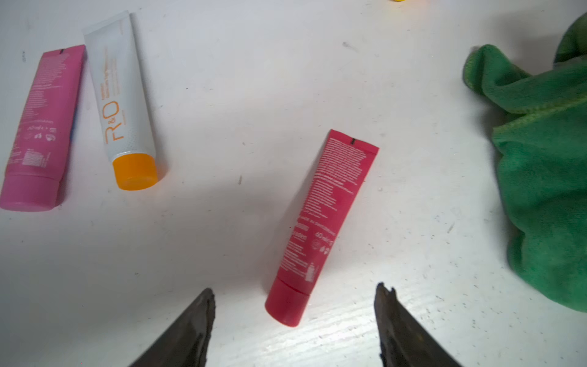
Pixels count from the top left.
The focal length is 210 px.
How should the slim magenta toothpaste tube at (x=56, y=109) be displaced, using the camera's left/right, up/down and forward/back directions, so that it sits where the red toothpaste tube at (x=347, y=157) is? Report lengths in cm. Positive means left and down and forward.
[-25.7, 4.1, -0.4]
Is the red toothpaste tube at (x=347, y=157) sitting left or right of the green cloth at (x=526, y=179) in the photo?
left
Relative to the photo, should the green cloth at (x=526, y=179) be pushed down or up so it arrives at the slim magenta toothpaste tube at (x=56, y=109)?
up
